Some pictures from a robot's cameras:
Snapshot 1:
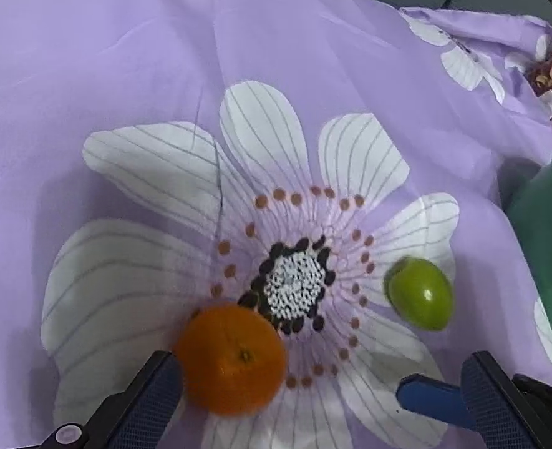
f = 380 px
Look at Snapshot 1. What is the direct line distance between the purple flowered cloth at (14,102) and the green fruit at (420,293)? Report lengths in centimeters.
Looks like 23.6cm.
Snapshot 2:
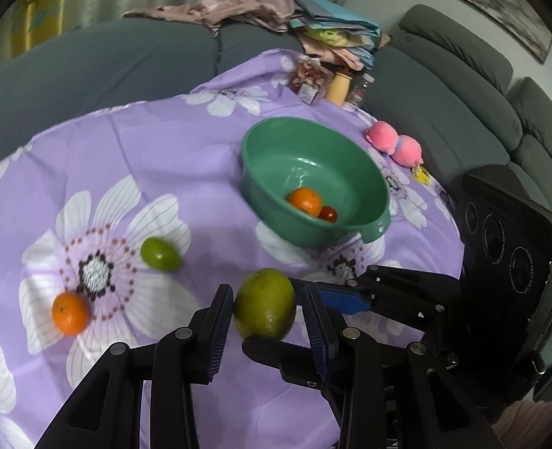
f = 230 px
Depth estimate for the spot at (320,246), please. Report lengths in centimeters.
26.1cm from the camera.
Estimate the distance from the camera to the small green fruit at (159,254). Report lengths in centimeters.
About 20.1cm from the camera.
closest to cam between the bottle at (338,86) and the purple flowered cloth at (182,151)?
The purple flowered cloth is closer.
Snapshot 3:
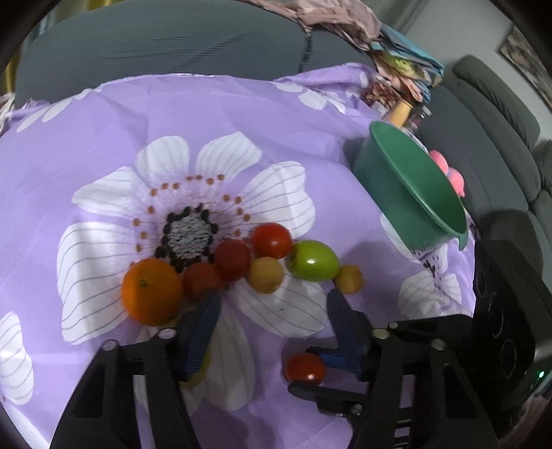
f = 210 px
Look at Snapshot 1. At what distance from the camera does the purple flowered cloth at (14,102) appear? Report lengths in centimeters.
Close to 15.6cm.
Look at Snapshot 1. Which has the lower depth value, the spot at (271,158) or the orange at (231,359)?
The closer one is the orange at (231,359).
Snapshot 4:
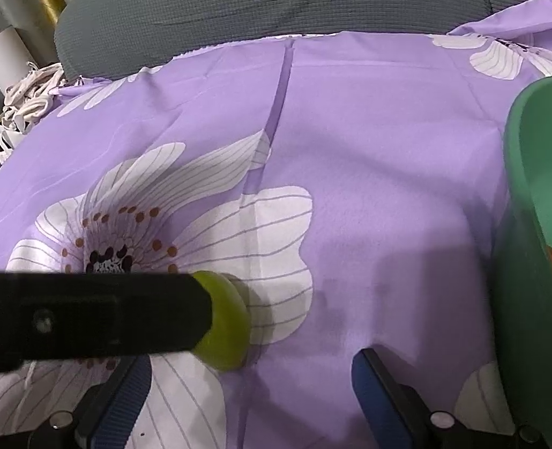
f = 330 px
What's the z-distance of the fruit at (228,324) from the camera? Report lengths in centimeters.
About 12.5cm from the camera.
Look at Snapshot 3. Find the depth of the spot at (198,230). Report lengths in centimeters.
15.6cm from the camera.
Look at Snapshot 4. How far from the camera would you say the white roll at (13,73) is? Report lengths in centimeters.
It's 74.9cm away.
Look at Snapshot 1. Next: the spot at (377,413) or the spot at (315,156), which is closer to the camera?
The spot at (377,413) is nearer.
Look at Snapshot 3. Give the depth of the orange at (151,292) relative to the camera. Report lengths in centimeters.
It's 10.3cm away.
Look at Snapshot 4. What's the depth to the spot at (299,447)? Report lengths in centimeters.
Roughly 10.2cm from the viewpoint.
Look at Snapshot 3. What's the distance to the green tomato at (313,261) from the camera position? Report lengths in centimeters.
15.7cm from the camera.
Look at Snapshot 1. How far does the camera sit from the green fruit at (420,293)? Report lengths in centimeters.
It's 19.2cm away.
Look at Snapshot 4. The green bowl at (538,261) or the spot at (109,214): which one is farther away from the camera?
Probably the spot at (109,214).
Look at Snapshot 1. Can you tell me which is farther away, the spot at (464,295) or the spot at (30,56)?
I'd go with the spot at (464,295).
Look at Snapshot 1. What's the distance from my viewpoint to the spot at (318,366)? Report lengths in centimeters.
The spot at (318,366) sits about 17.4cm away.
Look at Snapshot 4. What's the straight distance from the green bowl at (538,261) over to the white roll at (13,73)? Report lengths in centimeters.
126.9cm
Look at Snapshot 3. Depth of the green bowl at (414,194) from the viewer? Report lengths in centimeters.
I'd estimate 17.3cm.
